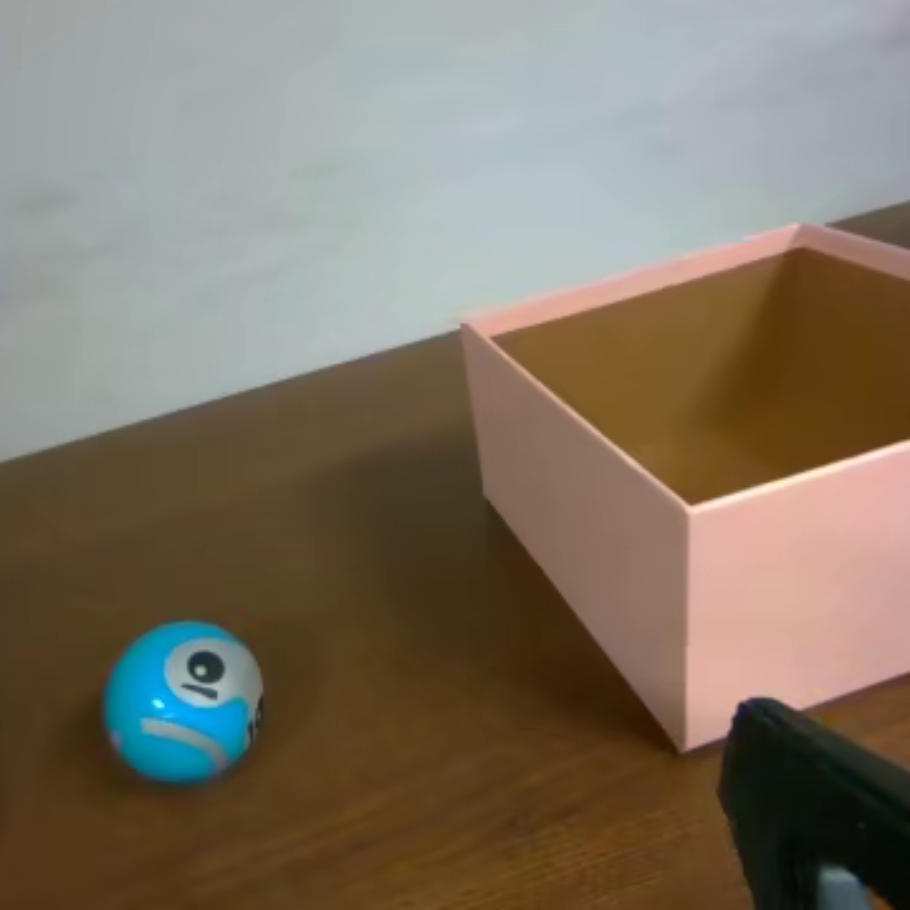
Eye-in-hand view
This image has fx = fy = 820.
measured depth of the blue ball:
11 inches.
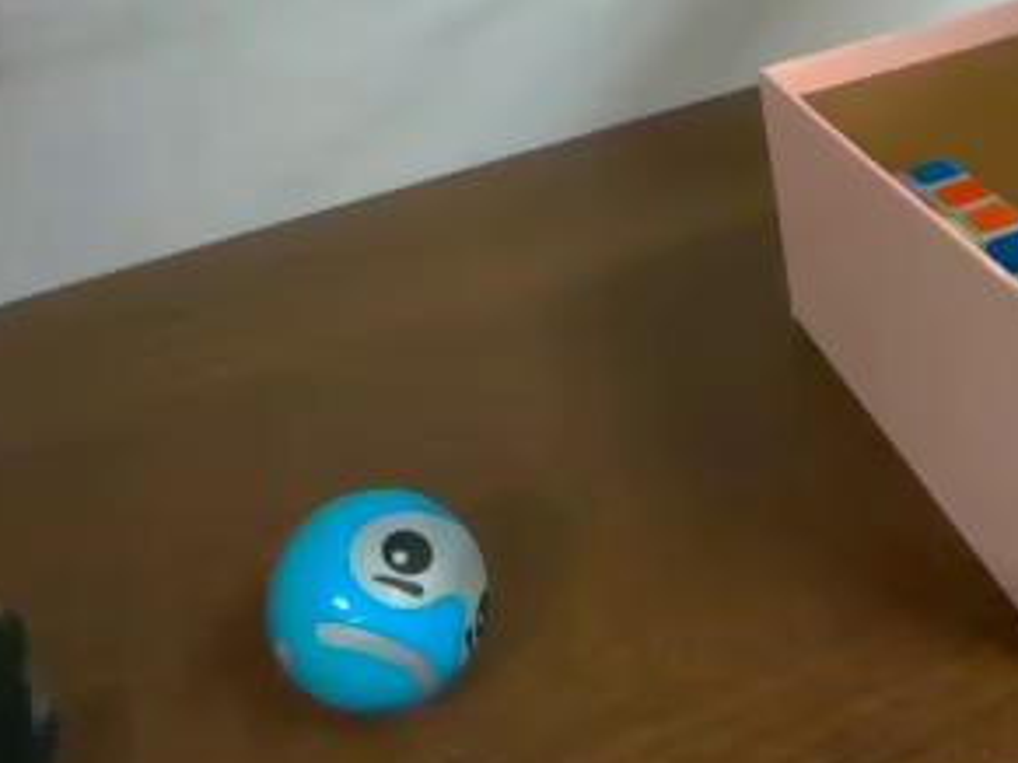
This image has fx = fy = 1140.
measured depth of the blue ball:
11 inches.
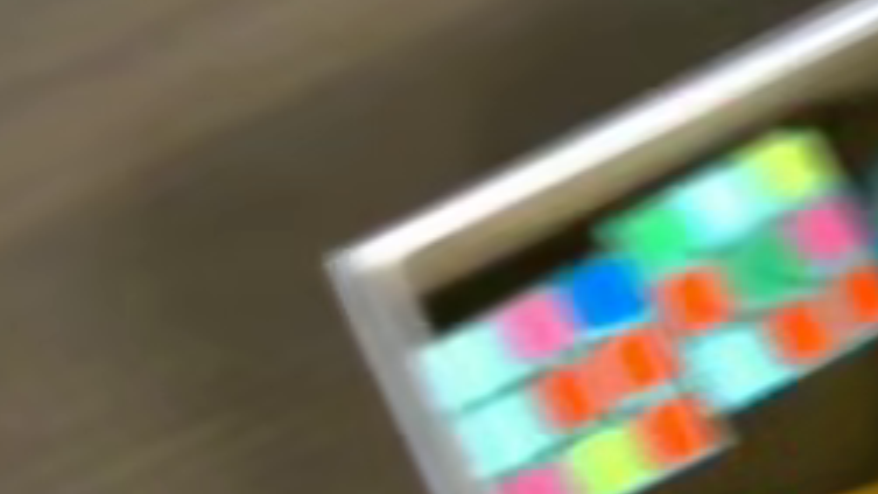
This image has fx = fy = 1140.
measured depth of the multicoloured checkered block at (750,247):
11 inches.
